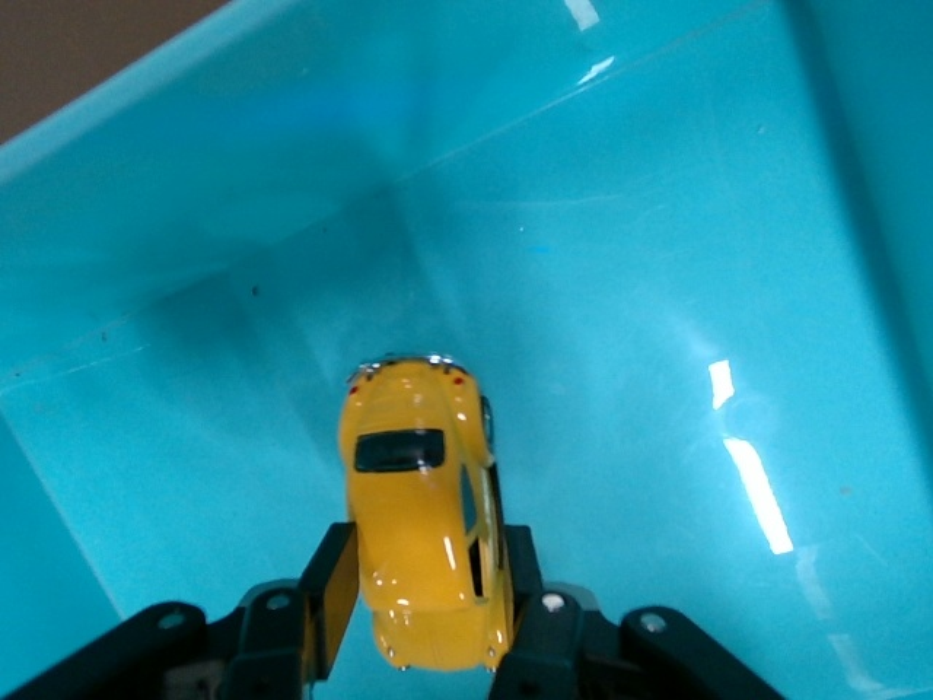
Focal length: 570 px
1. Estimate how far the car at (420,511) lies from the bin at (700,219) in the physical scene. Answer in mm. Just the number.
115
2. the car how wide
Answer in mm. Just the number.
39
3. Give me the depth of the bin. Answer in mm. Just the number.
164
4. Where along the depth axis is the car, counting from the camera (mm)? Just the number.
146
5. Give an estimate of the overall length of the car. Answer in mm. Just the number.
85
